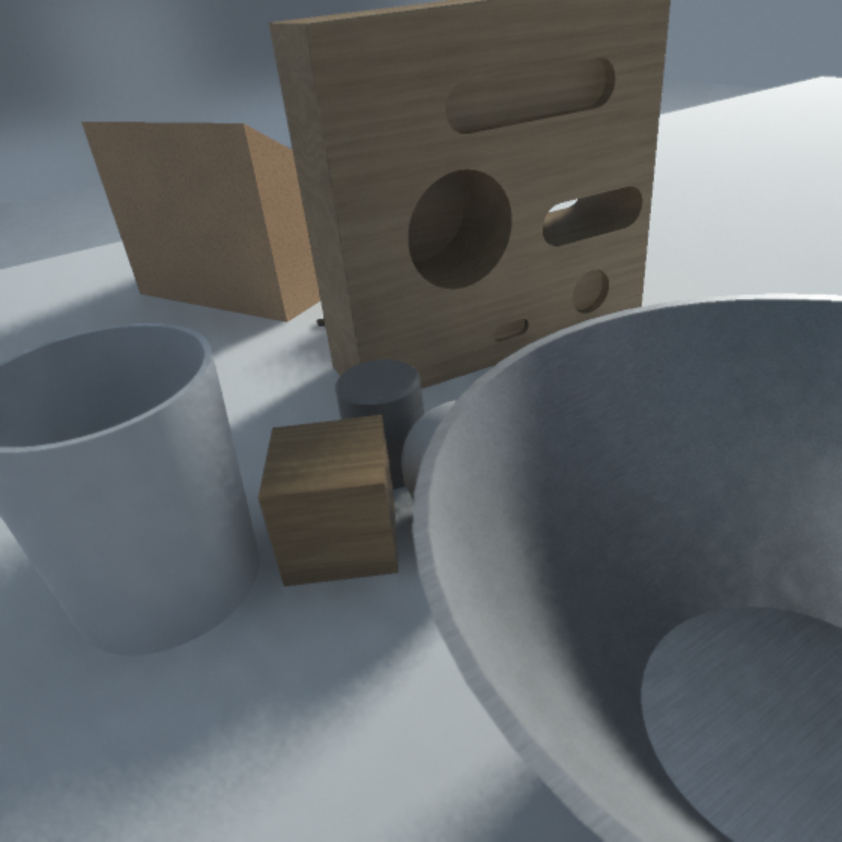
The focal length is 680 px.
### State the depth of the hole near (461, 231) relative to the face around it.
1.7 in

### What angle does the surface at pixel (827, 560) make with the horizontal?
56°

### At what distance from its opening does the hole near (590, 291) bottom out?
0.2 in

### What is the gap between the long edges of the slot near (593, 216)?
0.8 in

